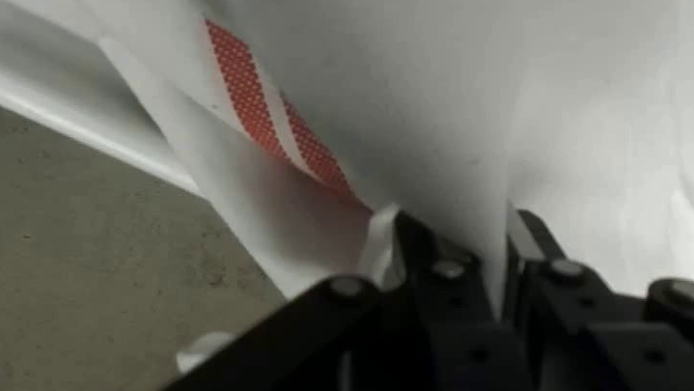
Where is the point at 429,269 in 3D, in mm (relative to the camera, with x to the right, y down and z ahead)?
(15, 14, 133)

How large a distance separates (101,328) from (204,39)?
98.8 cm

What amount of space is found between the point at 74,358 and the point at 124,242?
0.22 m

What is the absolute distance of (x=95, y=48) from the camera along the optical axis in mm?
226

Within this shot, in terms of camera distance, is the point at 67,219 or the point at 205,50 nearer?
the point at 205,50

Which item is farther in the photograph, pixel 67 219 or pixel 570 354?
pixel 67 219

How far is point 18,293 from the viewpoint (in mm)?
1037

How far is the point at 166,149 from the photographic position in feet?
0.72

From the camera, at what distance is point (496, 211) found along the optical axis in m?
0.15

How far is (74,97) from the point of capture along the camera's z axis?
21.2cm

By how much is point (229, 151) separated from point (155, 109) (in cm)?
2.4

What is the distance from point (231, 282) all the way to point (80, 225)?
0.23m

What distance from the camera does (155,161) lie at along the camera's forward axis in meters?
0.22

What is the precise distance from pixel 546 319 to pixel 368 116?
55 mm

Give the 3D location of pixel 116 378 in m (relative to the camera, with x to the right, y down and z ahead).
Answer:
(-0.364, 0.289, 1.125)

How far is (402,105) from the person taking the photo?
0.15 metres

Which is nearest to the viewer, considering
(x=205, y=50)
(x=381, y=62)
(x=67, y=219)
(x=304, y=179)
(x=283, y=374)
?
(x=283, y=374)

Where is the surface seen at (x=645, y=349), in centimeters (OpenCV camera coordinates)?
(4.2, 2.2, 10.2)

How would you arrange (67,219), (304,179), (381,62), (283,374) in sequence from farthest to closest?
(67,219) > (304,179) > (381,62) > (283,374)

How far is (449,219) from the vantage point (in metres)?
0.15

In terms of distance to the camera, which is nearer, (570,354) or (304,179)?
(570,354)

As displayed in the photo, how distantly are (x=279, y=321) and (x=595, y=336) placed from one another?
48 millimetres

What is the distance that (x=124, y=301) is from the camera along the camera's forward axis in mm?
1062
